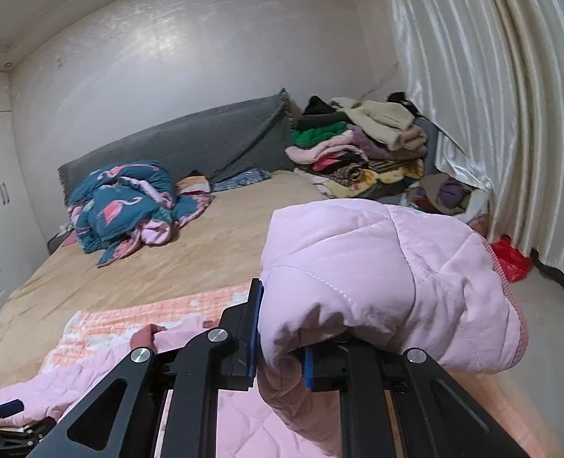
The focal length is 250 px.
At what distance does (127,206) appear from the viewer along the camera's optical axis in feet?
3.512

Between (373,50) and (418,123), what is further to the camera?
(373,50)

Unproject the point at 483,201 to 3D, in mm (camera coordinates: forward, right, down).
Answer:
(998, 1055, -139)

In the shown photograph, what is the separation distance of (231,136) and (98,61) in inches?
63.48

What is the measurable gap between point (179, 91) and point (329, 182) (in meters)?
1.483

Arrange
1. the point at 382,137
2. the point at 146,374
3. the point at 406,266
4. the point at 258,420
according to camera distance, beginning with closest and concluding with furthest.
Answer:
the point at 146,374 → the point at 406,266 → the point at 258,420 → the point at 382,137

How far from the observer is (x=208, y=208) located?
1390 millimetres

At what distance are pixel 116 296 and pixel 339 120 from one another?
160.2 cm

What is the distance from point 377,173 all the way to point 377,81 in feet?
3.312

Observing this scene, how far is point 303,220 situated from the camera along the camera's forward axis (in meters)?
0.114

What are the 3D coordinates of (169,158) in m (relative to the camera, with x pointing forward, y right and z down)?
(1.779, -0.885, -0.556)

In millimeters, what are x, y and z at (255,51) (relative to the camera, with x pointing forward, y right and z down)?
(1760, -226, -1528)

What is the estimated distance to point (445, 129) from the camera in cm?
129.4

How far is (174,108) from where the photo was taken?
5.974 ft

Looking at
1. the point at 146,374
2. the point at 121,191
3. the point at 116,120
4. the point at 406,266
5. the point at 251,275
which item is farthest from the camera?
the point at 116,120

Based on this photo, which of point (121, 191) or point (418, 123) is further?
point (418, 123)

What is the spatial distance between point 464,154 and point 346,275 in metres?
1.727

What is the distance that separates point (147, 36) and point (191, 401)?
2.582m

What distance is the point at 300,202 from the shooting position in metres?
1.188

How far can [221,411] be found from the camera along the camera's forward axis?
1.001ft

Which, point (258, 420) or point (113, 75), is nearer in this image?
point (258, 420)

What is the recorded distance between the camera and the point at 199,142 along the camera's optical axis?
179.6 centimetres

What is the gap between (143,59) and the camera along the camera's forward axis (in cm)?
158.7
